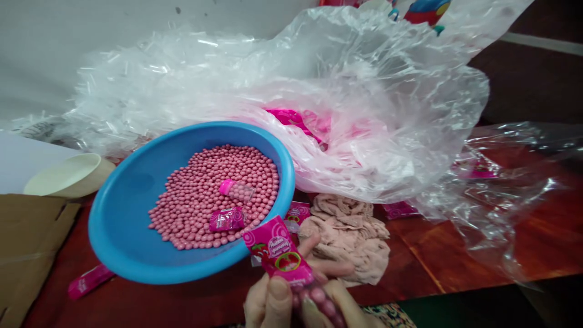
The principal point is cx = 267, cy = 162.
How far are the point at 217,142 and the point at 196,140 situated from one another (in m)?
0.045

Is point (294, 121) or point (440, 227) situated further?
point (294, 121)

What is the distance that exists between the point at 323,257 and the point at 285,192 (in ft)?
0.461

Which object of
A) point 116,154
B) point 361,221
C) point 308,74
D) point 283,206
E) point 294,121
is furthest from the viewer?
point 116,154

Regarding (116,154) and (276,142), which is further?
(116,154)

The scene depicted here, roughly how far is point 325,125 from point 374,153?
0.144m

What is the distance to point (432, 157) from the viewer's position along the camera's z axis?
179 mm

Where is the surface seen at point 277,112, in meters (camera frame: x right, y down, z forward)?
(0.025, -0.169, 0.363)

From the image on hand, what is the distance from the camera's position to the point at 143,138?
445 millimetres

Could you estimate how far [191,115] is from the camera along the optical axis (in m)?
0.308

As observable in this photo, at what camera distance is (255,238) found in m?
0.118

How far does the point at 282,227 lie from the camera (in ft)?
0.421

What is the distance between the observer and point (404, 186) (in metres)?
0.199

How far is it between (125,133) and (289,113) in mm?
503

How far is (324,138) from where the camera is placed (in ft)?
1.057

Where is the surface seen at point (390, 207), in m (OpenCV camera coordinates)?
(0.204, 0.097, 0.237)

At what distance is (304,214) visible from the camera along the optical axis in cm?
26.7

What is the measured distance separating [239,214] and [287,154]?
0.144 m

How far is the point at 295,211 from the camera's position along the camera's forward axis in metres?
0.272

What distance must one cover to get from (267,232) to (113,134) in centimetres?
61.6

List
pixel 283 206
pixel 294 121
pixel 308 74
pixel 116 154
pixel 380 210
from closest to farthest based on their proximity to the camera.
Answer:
pixel 283 206, pixel 380 210, pixel 308 74, pixel 294 121, pixel 116 154

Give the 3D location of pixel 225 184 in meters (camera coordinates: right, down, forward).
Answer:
(-0.080, 0.054, 0.272)

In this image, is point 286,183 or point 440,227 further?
point 440,227
